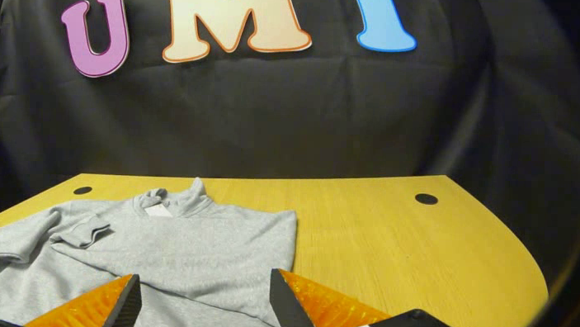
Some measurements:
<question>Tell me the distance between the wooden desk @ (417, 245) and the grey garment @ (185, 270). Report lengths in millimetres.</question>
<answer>approx 370 millimetres</answer>
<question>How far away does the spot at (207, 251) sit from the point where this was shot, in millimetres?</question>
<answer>I'd estimate 361 millimetres.</answer>
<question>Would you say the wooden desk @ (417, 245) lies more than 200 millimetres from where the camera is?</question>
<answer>Yes</answer>
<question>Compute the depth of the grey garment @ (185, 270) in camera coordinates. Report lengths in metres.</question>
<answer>Roughly 0.308 metres.</answer>
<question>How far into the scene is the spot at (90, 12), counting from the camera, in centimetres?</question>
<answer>The camera is 48.8 centimetres from the spot at (90, 12).</answer>
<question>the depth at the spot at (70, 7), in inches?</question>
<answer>I'd estimate 18.3 inches.</answer>
